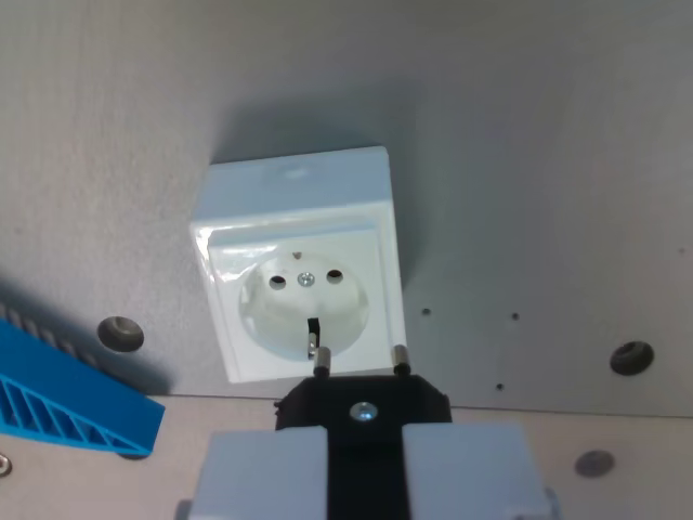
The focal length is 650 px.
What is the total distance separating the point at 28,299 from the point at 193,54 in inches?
4.78

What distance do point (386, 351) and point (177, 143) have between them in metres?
0.102

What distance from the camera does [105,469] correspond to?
0.996 ft

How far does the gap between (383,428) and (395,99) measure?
13.7cm

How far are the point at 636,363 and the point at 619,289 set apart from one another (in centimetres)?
3.9

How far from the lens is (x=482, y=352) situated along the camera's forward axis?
0.894ft

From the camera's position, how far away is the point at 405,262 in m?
0.251

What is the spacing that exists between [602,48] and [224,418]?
0.210 m

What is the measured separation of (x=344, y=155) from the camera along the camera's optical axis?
8.76 inches

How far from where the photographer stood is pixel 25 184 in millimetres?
234

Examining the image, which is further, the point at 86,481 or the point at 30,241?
the point at 86,481

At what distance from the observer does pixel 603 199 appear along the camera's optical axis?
23.9 centimetres

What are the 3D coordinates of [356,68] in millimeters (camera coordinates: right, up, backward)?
(1, 65, -214)

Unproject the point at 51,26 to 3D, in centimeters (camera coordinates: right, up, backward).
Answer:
(-9.7, 7.6, -20.7)

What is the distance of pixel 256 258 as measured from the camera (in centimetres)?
19.3

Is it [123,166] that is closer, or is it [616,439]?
[123,166]

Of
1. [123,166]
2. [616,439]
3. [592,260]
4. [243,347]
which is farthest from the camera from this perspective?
[616,439]

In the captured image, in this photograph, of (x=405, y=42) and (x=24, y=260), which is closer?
(x=405, y=42)

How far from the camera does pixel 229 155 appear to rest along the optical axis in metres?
0.229

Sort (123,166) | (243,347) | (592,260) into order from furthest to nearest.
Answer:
(592,260), (123,166), (243,347)

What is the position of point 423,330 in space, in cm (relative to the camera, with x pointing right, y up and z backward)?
(2.9, -2.7, -26.7)

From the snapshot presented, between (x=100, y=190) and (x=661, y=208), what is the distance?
205 millimetres

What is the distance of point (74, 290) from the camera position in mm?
256
